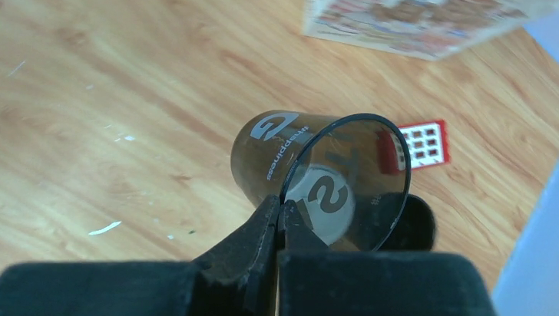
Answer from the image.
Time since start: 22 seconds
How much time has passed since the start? 22 seconds
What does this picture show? A see-through, smoky brown cup with pale lettering lies on its side on a wooden surface at the tips of a black gripper, with a red and white item and part of a printed box nearby.
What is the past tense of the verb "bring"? Brought
Which is at a greater distance from the camera, the spot at pixel (x=507, y=141) or the dark cup at (x=293, y=146)? the spot at pixel (x=507, y=141)
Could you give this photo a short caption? Smoky cup at a black gripper
